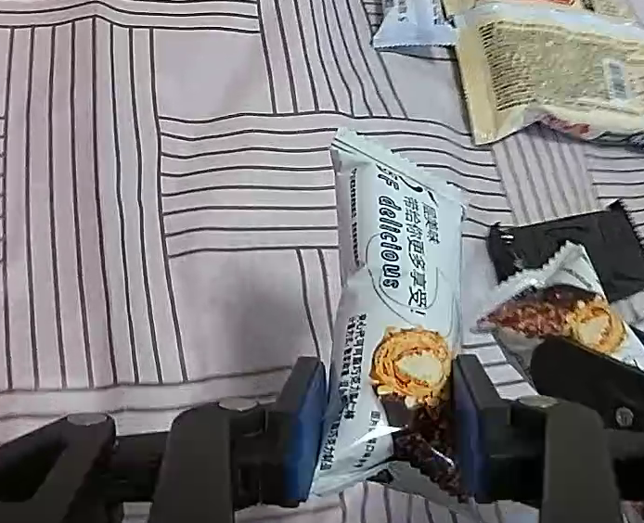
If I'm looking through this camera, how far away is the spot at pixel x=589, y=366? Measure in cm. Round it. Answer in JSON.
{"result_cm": 18}
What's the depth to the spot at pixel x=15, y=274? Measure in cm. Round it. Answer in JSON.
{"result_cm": 26}
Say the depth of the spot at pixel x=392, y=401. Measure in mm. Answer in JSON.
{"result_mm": 141}
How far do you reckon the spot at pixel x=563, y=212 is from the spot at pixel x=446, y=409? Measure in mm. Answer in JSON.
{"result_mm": 285}
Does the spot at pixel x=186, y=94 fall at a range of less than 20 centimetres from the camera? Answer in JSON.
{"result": false}
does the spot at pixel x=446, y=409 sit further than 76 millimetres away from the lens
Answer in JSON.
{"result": true}
